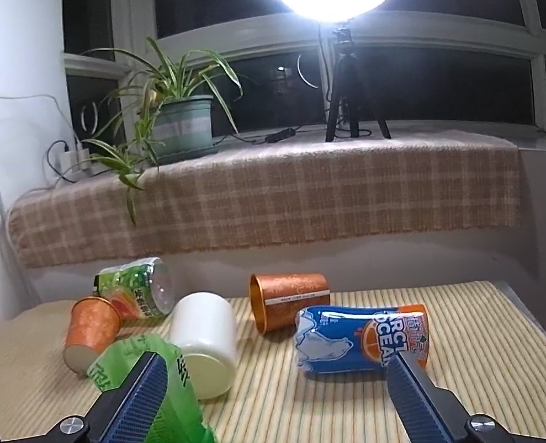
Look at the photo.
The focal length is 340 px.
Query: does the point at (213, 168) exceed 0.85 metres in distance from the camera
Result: No.
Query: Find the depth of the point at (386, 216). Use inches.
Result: 18.5 inches.
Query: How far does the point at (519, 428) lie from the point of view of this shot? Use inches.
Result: 7.4 inches.
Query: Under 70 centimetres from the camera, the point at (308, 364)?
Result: Yes.
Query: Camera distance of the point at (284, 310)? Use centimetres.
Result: 36.6 centimetres.
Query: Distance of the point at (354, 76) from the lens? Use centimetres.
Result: 51.6 centimetres.
